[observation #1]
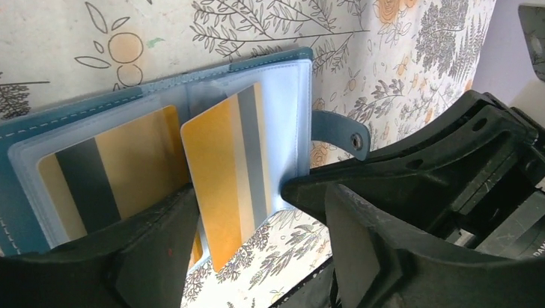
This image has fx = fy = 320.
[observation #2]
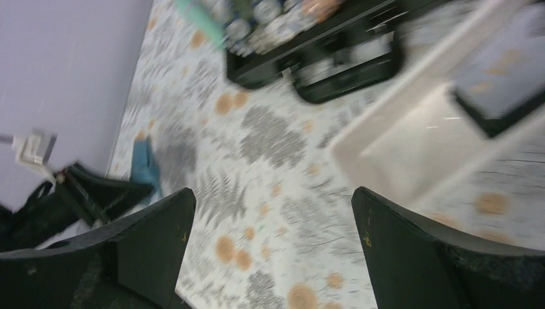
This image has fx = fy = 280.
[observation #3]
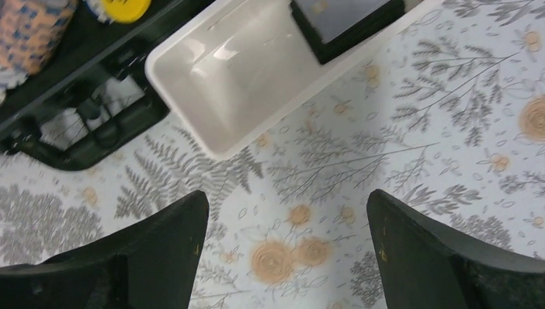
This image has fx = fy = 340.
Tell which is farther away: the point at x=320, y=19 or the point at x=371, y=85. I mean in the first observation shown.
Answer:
point at x=371, y=85
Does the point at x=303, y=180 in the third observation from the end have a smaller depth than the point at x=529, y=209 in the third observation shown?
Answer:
Yes.
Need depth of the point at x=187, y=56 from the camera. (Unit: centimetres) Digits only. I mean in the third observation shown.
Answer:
27.8
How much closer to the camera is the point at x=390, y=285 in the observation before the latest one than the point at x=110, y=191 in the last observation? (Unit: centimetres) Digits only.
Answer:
23.8
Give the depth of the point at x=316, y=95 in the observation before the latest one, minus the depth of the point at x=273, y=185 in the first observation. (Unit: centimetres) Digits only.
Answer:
15.2
